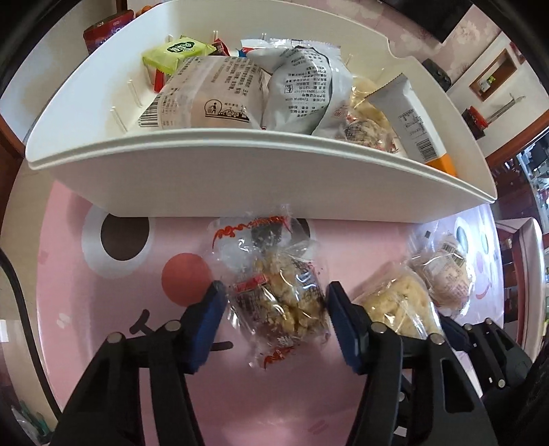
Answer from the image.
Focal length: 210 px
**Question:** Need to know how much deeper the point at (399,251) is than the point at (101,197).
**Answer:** ~65mm.

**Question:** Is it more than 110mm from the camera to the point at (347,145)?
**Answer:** Nope.

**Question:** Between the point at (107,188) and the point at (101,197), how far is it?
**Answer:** ~16mm.

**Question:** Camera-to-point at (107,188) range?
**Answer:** ~70mm.

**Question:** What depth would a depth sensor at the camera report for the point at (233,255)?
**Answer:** ~106mm.

